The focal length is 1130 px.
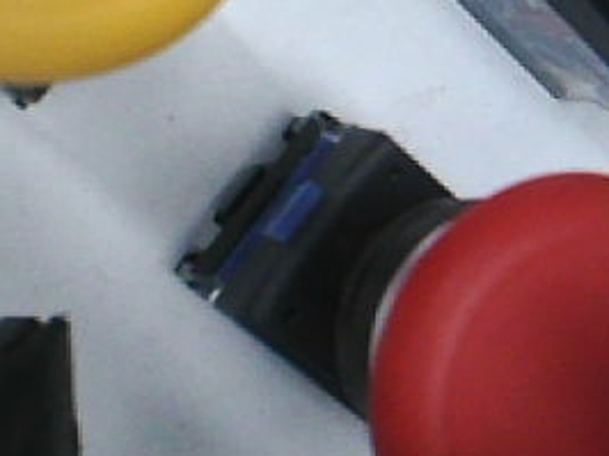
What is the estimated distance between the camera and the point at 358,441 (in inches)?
7.08

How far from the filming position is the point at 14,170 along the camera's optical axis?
0.516 feet

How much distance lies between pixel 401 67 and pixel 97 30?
9.6cm

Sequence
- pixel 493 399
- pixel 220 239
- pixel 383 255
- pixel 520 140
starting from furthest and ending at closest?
pixel 520 140 → pixel 220 239 → pixel 383 255 → pixel 493 399

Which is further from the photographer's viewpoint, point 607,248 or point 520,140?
point 520,140

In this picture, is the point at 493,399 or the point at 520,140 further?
the point at 520,140

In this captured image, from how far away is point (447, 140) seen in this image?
0.586 ft

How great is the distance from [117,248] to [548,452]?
0.081 m

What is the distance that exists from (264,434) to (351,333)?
57mm

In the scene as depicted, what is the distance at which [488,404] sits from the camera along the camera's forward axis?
0.098 metres

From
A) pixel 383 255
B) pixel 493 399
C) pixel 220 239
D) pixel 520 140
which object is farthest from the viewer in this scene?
pixel 520 140

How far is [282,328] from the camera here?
5.26 inches

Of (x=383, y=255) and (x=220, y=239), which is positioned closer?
(x=383, y=255)

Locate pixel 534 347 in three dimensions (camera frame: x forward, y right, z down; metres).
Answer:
(0.099, 0.020, 0.010)

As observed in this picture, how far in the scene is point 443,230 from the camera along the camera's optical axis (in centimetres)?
10.2

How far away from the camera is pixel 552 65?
0.171 meters

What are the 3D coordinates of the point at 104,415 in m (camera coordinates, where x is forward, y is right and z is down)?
(0.166, -0.028, 0.026)

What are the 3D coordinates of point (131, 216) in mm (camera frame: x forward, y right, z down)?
(164, -25, -2)

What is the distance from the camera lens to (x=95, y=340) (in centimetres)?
16.4

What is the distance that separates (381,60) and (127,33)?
0.093m

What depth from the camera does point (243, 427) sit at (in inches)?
6.81

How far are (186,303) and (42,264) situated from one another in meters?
0.021

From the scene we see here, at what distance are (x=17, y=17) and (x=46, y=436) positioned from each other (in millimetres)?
45
